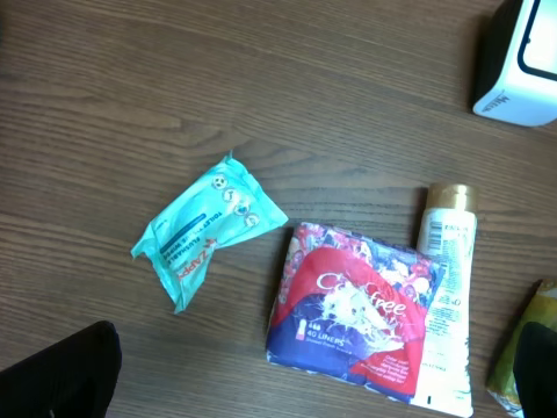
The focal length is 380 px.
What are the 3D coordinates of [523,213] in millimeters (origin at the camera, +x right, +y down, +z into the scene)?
(267, 4, 387)

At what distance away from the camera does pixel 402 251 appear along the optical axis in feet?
1.02

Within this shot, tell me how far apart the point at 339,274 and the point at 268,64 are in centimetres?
22.2

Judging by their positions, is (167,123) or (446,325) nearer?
(446,325)

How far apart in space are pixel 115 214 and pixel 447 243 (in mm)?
302

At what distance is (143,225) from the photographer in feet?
1.17

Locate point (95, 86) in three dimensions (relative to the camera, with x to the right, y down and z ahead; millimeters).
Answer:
(-170, -115, 366)

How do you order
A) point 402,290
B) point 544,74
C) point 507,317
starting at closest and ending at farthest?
point 402,290, point 544,74, point 507,317

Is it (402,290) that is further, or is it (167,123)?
(167,123)

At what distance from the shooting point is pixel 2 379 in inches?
2.72

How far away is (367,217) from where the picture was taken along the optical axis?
373 millimetres

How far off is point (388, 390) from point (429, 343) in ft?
0.19

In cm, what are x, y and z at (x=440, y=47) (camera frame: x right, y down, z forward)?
(17.7, -17.7, 39.8)

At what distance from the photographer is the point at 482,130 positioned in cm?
39.3

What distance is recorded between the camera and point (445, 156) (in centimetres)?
38.6

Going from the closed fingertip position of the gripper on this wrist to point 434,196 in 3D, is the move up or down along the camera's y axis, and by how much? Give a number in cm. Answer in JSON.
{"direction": "up", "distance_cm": 4.6}

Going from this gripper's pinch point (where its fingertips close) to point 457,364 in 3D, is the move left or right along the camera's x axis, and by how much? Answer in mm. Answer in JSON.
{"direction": "right", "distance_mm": 152}

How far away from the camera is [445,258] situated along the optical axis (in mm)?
325

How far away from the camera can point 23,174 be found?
0.35 m

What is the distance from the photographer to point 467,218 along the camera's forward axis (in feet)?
1.07

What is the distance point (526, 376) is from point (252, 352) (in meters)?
0.30

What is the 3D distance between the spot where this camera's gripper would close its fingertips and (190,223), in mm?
254

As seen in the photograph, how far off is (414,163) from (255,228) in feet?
0.59

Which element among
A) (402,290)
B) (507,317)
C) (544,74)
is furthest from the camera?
(507,317)

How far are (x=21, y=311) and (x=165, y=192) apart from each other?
15.8cm

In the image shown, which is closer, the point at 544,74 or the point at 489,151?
the point at 544,74

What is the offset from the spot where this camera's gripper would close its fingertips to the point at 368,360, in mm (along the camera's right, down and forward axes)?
(65, 87, 200)
